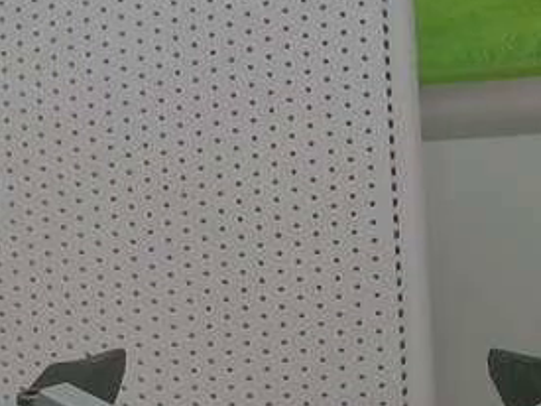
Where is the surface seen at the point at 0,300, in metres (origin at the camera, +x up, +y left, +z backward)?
(-0.092, 0.255, -0.733)

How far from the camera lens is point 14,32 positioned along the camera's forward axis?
721mm

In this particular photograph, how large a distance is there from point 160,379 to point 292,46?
321mm

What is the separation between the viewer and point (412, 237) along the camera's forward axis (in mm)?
677

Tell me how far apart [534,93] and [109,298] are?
28.71 inches

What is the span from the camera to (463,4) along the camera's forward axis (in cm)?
115.3

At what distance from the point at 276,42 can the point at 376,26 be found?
8.8 centimetres

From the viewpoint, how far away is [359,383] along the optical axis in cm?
68.1

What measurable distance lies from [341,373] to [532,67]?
2.163 ft

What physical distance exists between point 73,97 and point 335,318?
1.020ft

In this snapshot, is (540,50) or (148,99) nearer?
(148,99)

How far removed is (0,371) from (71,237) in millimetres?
147

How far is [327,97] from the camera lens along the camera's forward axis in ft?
2.22

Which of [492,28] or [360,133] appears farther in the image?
[492,28]

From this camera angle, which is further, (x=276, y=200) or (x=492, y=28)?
(x=492, y=28)

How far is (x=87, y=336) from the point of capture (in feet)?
2.36

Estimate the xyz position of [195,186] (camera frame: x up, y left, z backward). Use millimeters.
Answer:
(15, 67, -697)

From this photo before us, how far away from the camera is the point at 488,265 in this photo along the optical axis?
1.16 meters

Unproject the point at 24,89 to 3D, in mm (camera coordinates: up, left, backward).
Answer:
(105, 230, -721)

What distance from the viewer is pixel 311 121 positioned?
67.8 cm

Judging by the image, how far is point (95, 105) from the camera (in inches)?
27.95
